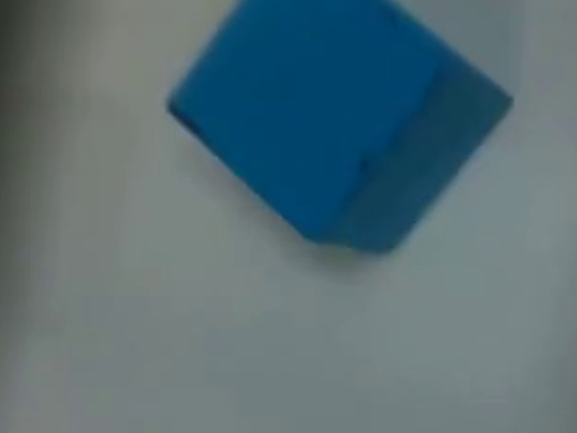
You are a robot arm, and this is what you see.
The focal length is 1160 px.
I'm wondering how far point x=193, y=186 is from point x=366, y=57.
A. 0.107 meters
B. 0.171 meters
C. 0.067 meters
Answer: A. 0.107 meters
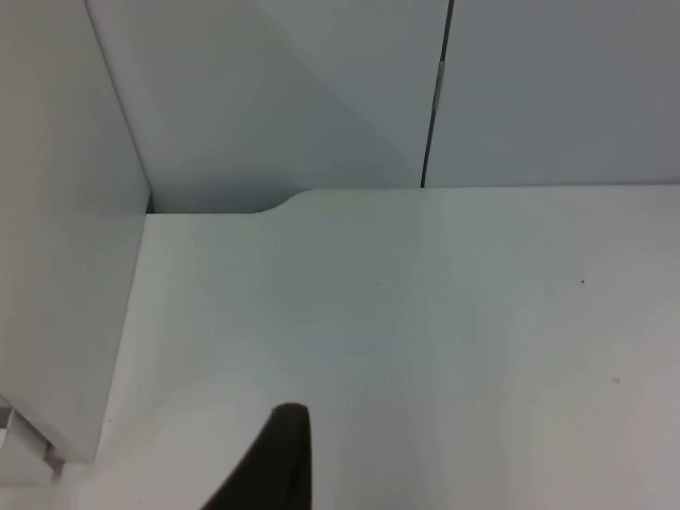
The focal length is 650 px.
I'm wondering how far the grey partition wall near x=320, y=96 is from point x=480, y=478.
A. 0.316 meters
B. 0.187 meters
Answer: A. 0.316 meters
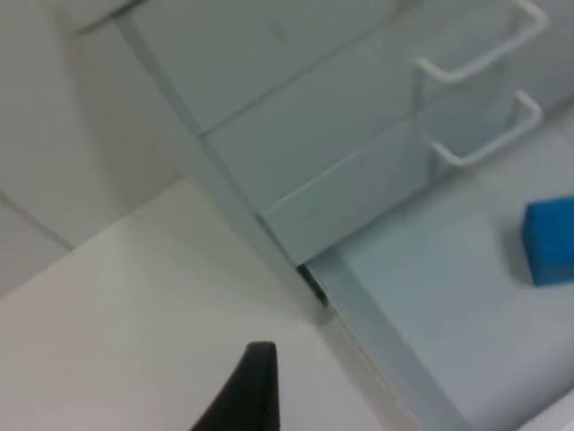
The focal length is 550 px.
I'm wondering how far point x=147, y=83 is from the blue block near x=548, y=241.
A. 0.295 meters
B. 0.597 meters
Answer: A. 0.295 meters
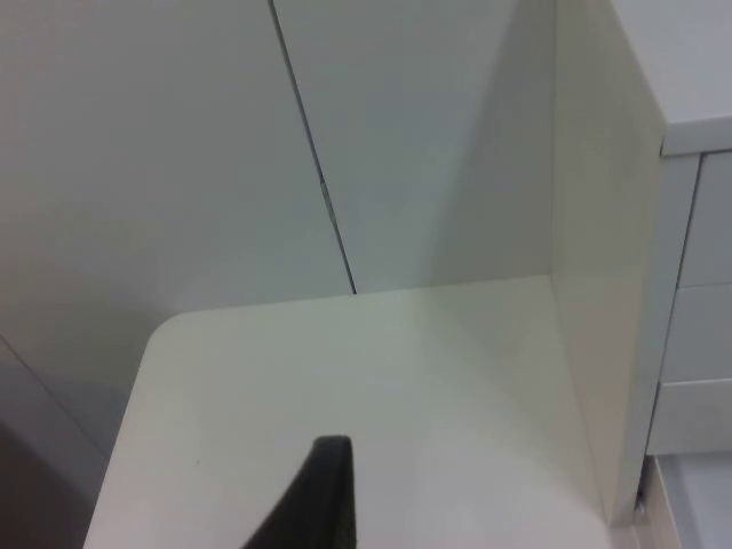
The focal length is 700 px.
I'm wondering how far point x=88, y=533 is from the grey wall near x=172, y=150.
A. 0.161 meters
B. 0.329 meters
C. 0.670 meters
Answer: B. 0.329 meters
